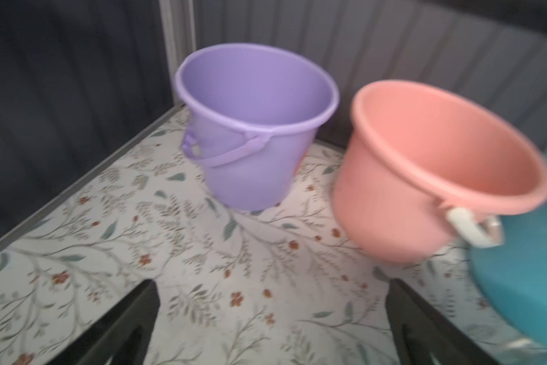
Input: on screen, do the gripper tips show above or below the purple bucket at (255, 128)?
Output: Below
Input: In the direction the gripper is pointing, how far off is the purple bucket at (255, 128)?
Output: 16 centimeters
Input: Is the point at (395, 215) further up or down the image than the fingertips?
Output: Up
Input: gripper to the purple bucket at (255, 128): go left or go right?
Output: Left
